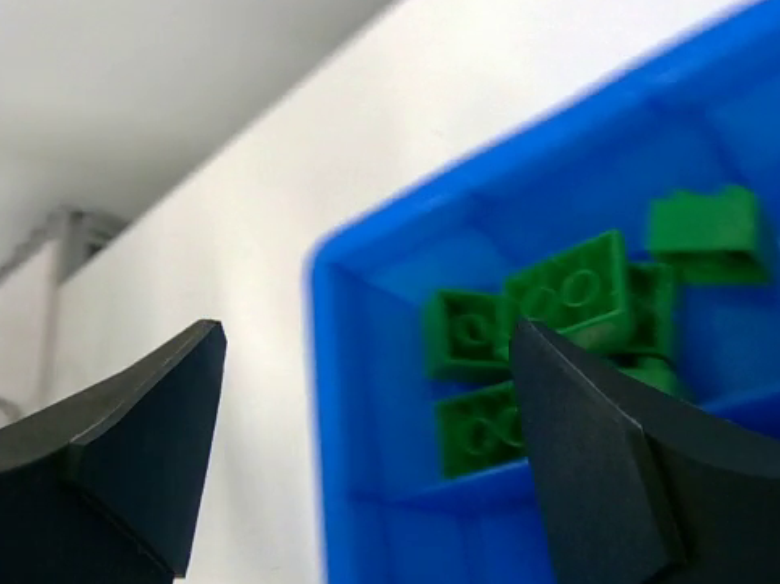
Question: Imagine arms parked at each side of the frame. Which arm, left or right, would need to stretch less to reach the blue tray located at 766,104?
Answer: Right

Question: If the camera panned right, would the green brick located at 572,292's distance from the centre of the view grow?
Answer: No

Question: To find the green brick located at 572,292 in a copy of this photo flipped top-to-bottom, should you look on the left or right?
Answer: Right

